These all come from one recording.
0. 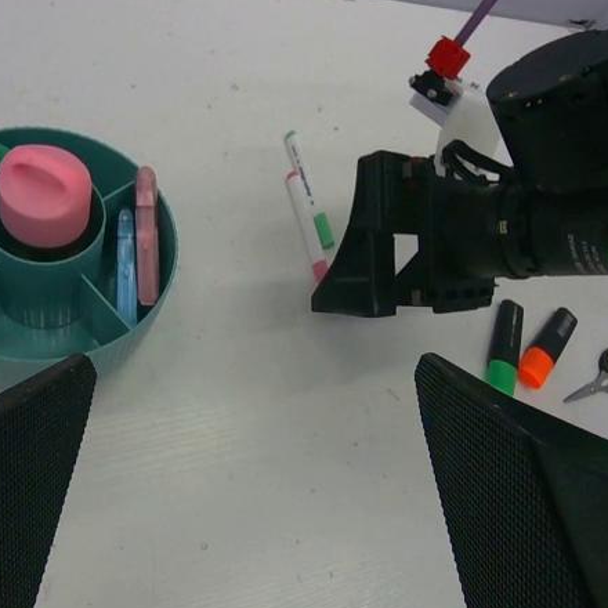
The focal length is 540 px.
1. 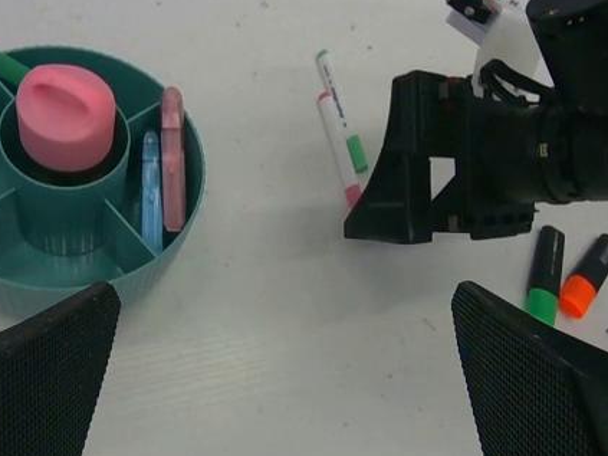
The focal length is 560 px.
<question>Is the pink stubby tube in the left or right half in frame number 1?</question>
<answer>left</answer>
